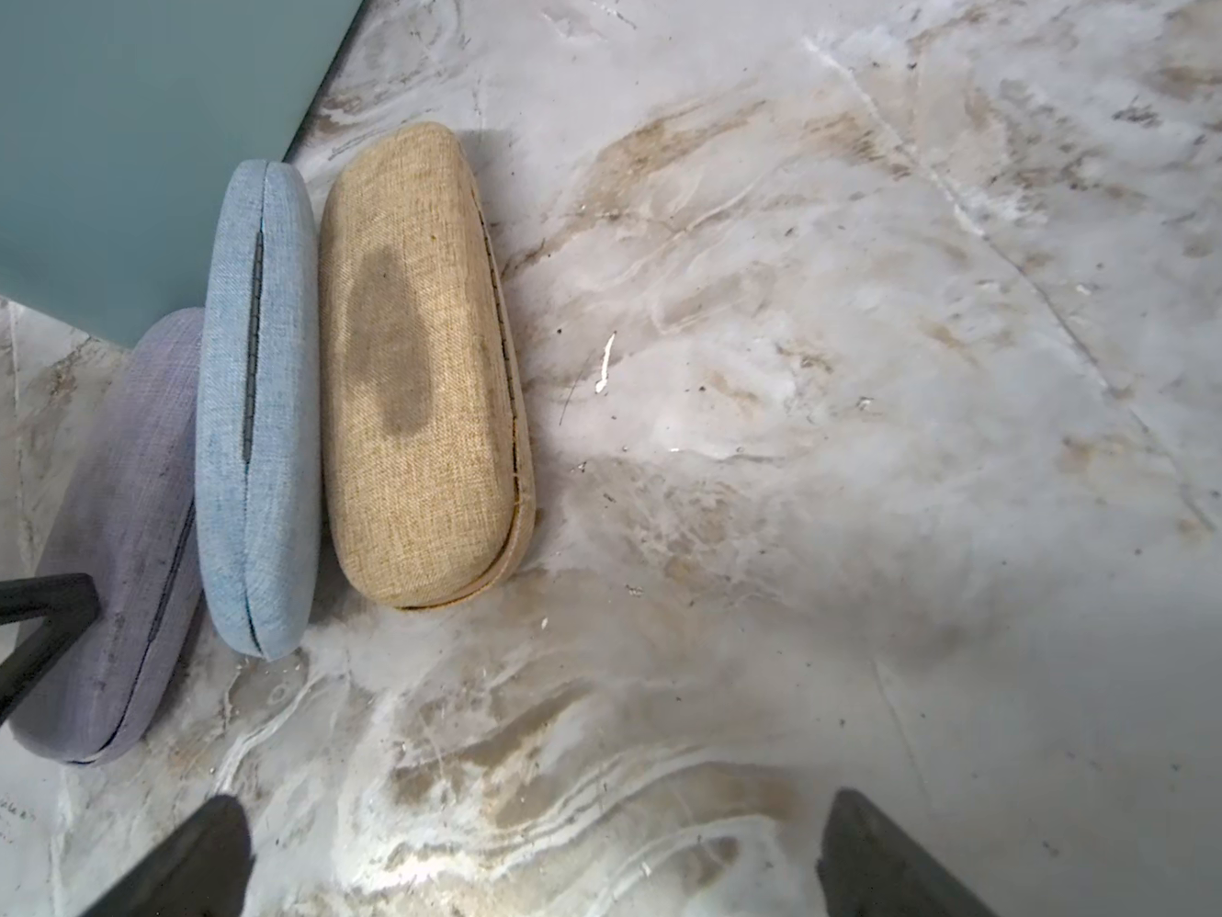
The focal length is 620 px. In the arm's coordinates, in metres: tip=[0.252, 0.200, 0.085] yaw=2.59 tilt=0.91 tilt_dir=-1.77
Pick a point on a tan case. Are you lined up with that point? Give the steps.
Tan case: pixel (423, 388)
Where the gripper would land, going straight down: (650, 790)
Gap right in the image: about -0.052 m
Gap up in the image: about 0.098 m
Image right, in the arm's axes = (cos(yaw), sin(yaw)) = (cos(2.59), sin(2.59)) = (-0.852, 0.524)
Image up, in the arm's axes = (-sin(yaw), cos(yaw)) = (-0.524, -0.852)
Move = gap right * image right + gap up * image up = -0.052 * (-0.852, 0.524) + 0.098 * (-0.524, -0.852) = (-0.007, -0.111) m
Goal = tip + move = (0.252, 0.200) + (-0.007, -0.111) = (0.245, 0.089) m
Distance to move = sqrt((-0.007)^2 + (-0.111)^2) = 0.111 m
Lined up (within 0.02 m)? 0.111 >= 0.02, so no
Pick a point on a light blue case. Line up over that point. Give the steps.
Light blue case: pixel (257, 460)
Where the gripper would land, going straight down: (650, 790)
Gap right in the image: about -0.098 m
Gap up in the image: about 0.079 m
Image right, in the arm's axes = (cos(yaw), sin(yaw)) = (cos(2.59), sin(2.59)) = (-0.852, 0.524)
Image up, in the arm's axes = (-sin(yaw), cos(yaw)) = (-0.524, -0.852)
Move = gap right * image right + gap up * image up = -0.098 * (-0.852, 0.524) + 0.079 * (-0.524, -0.852) = (0.042, -0.119) m
Goal = tip + move = (0.252, 0.200) + (0.042, -0.119) = (0.294, 0.081) m
Distance to move = sqrt(0.042^2 + (-0.119)^2) = 0.126 m
Already lined up (within 0.02 m)? 0.126 >= 0.02, so no
